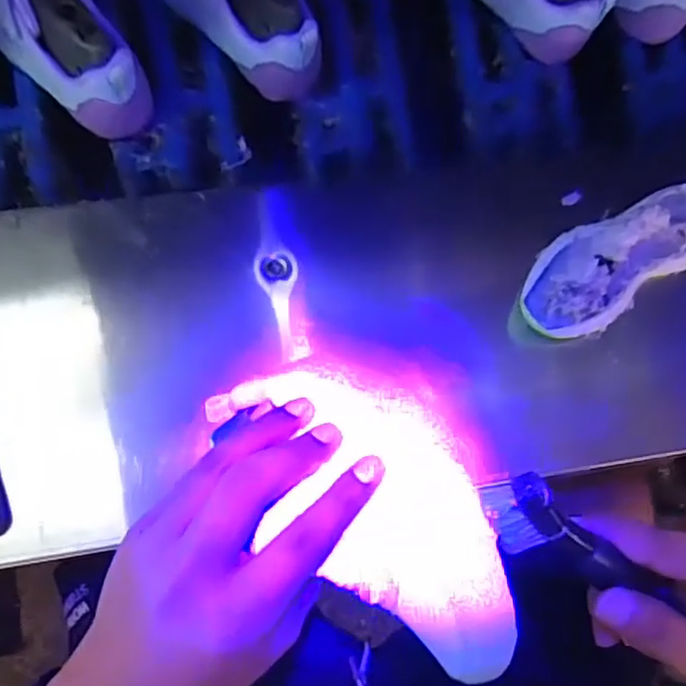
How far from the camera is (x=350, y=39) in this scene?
0.591 meters

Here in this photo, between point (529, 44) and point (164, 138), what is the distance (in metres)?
0.310

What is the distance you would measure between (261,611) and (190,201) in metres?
0.346

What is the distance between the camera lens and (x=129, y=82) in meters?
0.522

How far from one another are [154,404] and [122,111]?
213 mm

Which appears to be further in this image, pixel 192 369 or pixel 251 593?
pixel 192 369

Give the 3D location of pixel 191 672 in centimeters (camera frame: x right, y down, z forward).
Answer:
(-5.8, 12.7, 23.0)

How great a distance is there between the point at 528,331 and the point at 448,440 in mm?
109

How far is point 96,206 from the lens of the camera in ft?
1.658

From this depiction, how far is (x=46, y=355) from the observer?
483 millimetres

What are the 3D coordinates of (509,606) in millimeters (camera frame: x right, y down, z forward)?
(65, 103, 230)

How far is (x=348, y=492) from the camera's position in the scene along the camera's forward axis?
0.251 metres

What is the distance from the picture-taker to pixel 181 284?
0.498 metres

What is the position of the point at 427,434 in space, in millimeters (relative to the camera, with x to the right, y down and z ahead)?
(71, 81, 525)

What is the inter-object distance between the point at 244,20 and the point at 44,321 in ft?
0.856

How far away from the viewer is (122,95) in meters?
0.523

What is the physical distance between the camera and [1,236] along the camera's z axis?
491mm

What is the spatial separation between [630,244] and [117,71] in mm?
375

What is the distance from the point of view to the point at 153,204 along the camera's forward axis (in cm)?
50.8
